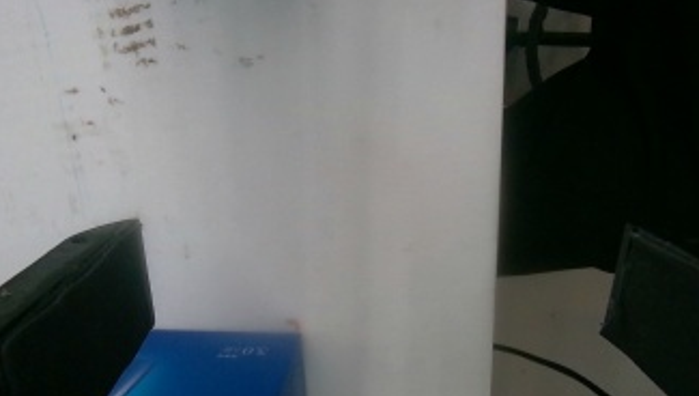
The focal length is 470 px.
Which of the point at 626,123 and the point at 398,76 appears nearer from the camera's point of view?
the point at 398,76

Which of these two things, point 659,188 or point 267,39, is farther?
point 659,188

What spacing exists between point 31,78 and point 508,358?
1087 millimetres

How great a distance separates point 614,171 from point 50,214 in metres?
0.457

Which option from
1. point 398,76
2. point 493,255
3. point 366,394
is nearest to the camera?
point 398,76

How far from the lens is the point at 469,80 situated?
0.985 feet

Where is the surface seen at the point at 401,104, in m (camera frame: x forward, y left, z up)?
(0.306, -0.033, 0.060)

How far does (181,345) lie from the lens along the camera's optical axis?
330 mm

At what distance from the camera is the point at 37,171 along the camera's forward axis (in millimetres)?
332

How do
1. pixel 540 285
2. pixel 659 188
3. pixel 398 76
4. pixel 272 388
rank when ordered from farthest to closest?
pixel 540 285
pixel 659 188
pixel 398 76
pixel 272 388

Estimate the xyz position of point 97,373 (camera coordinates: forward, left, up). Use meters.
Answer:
(0.074, 0.041, -0.029)

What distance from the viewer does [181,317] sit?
0.350 meters

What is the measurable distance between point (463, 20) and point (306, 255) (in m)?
0.184

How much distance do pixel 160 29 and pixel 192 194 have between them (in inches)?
4.38

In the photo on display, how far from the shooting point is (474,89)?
11.85 inches

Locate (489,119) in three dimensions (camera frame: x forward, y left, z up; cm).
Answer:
(30.4, -8.9, 5.0)

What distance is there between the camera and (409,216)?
32.1 centimetres

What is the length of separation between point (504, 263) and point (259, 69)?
30.7cm

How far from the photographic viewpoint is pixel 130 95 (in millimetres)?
316

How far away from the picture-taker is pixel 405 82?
0.303m

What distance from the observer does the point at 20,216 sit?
341mm

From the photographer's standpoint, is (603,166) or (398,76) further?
(603,166)

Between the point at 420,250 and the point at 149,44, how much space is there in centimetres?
22.9
